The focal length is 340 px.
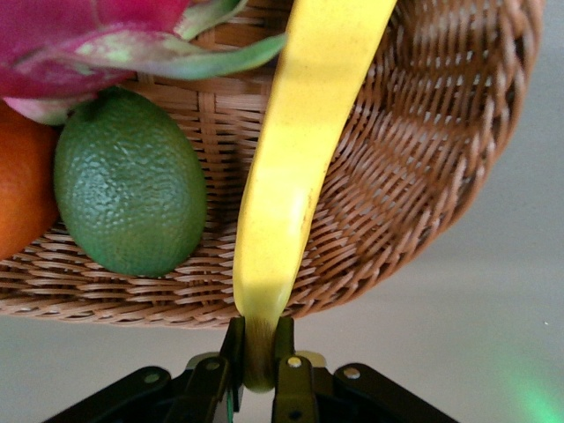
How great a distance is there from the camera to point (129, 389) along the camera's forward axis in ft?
0.34

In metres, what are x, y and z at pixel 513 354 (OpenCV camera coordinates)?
(0.211, 0.131, 0.312)

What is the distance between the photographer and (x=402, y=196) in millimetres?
163

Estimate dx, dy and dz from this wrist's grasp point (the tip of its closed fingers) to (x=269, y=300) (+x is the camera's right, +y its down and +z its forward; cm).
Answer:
(0.5, -2.4, -2.3)

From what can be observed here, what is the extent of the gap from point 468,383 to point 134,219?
34.7cm

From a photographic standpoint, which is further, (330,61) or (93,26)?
(330,61)

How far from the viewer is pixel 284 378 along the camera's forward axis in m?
0.11

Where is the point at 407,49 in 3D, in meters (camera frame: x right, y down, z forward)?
(0.059, -0.078, 0.161)

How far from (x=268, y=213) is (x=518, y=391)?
364 millimetres

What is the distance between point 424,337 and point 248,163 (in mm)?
223

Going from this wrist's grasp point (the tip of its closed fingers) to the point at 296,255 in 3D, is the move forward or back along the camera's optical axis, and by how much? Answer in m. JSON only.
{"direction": "back", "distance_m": 0.022}

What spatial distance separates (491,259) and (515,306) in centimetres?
6.1

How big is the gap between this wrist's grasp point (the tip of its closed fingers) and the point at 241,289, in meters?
0.04

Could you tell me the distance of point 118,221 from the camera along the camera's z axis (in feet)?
0.46

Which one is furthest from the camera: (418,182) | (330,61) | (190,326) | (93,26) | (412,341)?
(412,341)

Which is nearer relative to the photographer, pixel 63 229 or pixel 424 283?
pixel 63 229

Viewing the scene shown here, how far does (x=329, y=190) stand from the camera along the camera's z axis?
191mm

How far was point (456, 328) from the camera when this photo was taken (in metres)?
0.29

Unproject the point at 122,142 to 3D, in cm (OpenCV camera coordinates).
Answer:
(-6.4, -2.8, 13.4)

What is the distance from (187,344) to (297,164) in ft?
0.69

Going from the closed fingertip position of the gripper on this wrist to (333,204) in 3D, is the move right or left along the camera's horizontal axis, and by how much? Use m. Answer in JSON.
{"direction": "right", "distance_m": 0.038}

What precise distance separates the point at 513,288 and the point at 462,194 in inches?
7.07

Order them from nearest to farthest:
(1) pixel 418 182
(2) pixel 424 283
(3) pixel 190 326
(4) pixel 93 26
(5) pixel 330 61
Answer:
1. (4) pixel 93 26
2. (5) pixel 330 61
3. (1) pixel 418 182
4. (3) pixel 190 326
5. (2) pixel 424 283

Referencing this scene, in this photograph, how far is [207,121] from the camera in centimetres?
17.6

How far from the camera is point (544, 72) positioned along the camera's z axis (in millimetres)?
193

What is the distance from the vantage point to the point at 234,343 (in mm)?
136

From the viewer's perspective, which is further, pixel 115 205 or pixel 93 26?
pixel 115 205
